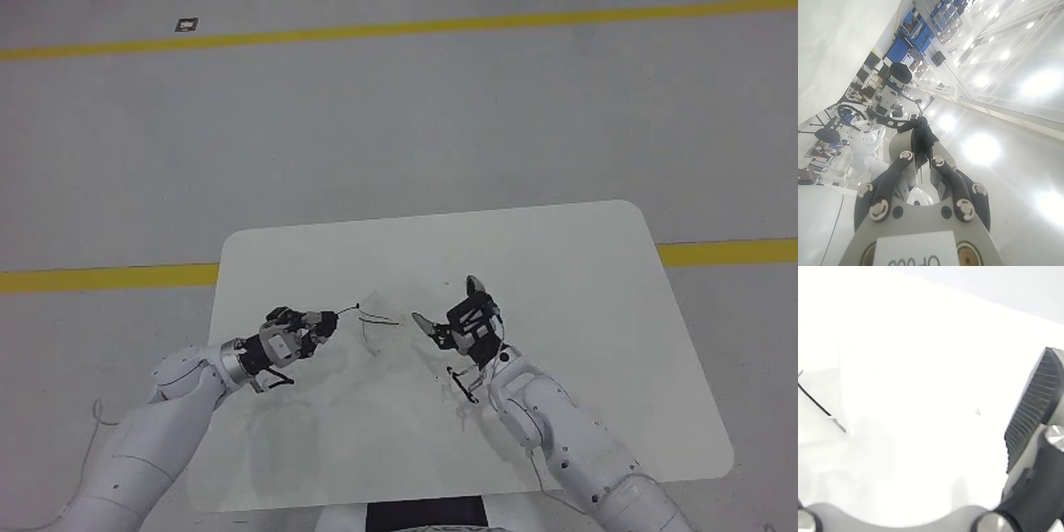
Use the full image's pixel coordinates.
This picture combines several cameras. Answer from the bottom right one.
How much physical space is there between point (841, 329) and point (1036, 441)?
316 mm

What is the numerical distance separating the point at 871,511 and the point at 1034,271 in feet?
5.813

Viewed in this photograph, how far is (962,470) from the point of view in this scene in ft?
0.842

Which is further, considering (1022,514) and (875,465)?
(875,465)

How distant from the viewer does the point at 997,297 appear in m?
1.451

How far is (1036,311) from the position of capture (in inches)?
55.45

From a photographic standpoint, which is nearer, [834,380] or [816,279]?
[834,380]

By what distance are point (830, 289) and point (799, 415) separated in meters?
0.227

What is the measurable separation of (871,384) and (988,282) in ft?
4.780

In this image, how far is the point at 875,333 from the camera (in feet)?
1.113

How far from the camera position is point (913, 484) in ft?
0.809

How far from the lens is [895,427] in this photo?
27.2 cm

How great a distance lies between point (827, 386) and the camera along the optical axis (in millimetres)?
290

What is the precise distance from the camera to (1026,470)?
80mm

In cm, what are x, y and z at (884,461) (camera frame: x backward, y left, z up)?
(-25.4, 4.5, -5.4)

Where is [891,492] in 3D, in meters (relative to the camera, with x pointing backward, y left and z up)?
(-0.241, 0.036, -0.077)

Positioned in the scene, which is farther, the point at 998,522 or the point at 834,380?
the point at 834,380

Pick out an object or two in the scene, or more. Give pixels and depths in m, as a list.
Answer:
- tabletop [970, 323]: 0.357 m
